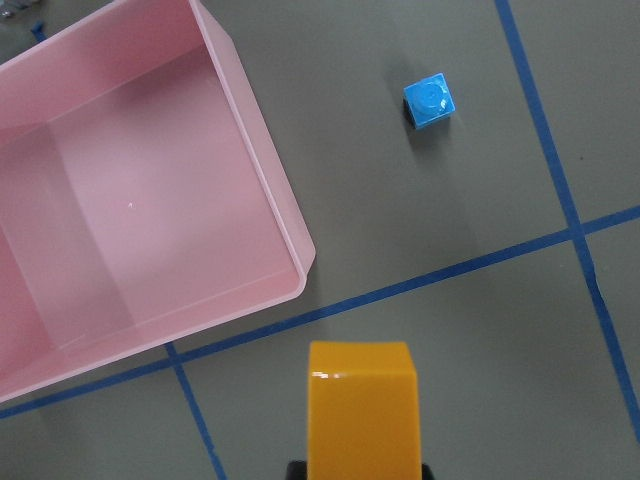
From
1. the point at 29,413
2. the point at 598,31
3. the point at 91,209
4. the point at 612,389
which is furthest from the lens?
the point at 29,413

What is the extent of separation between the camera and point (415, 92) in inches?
13.62

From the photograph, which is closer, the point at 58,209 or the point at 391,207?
the point at 391,207

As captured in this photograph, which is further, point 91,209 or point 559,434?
point 91,209

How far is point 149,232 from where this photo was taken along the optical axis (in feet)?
1.481

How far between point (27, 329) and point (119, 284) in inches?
4.15

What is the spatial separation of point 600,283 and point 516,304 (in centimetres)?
6.9

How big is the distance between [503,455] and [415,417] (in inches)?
13.90

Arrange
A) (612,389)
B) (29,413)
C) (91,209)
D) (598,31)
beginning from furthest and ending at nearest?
1. (29,413)
2. (91,209)
3. (612,389)
4. (598,31)

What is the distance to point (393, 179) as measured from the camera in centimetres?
40.7

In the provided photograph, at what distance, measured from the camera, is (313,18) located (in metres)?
0.401

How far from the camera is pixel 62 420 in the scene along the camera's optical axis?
49.8cm

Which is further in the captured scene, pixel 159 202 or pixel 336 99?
pixel 159 202

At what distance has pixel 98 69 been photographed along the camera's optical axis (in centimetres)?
39.7

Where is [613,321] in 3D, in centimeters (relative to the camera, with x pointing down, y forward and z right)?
(7.0, 39.1, 24.8)

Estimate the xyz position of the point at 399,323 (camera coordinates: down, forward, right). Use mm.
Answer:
(78, 422, 71)

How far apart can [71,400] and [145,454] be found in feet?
0.323

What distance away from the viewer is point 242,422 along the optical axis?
1.517 ft

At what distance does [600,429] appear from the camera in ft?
1.324

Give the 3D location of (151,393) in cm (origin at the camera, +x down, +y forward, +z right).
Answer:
(15.9, 47.5, -17.5)

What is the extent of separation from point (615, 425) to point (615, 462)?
35mm

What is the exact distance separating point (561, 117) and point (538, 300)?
15.4 centimetres

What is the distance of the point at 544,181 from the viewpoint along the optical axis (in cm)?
38.6
